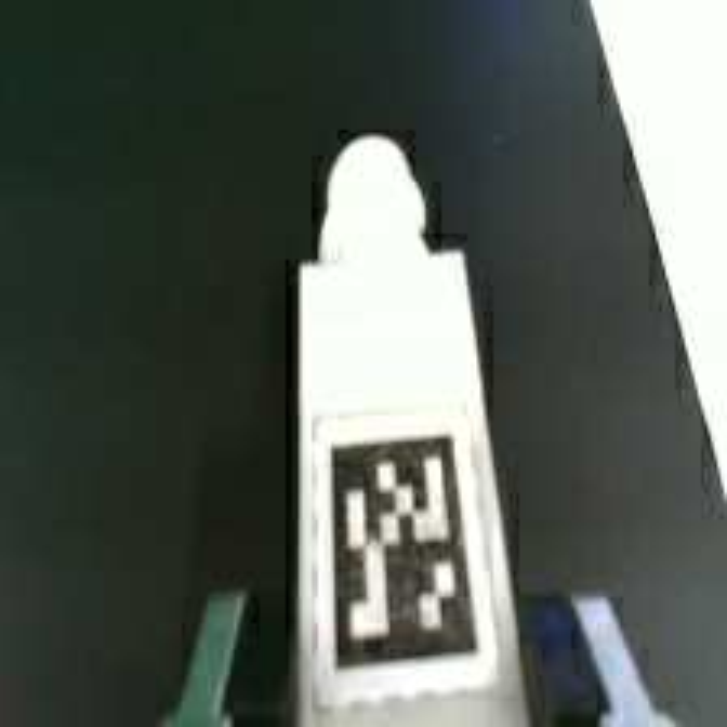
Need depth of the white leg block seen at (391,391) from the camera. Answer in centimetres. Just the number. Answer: 8.5
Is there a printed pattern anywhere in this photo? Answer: Yes, there is a blocky black-and-white marker.
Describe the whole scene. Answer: A long white piece with a rounded end lies over a dark surface, with a pixelated black-and-white marker stuck on it. Greenish and bluish gripper parts show at the bottom on either side of it. A bright white area fills the upper right edge.
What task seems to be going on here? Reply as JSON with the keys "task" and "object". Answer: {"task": "gripping or lining up to grip a part", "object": "white piece with a rounded end and a printed marker"}
